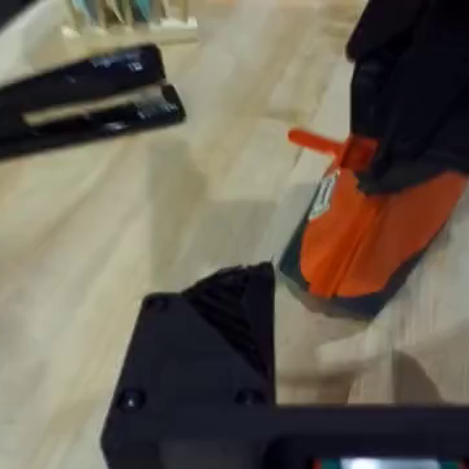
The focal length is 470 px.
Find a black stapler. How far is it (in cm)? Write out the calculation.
Position in the image: (104, 97)
Endpoints: (51, 71), (67, 144)
Apparent span = √((67 − 51)² + (144 − 71)²) = 75 px
Actual span ≈ 5.6 cm
Depth = focal length × actual span / apparent span = 470 × 5.6 / 75 = 35.1 cm
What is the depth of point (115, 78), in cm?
35.8
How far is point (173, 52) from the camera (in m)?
0.465
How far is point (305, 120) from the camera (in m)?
0.430
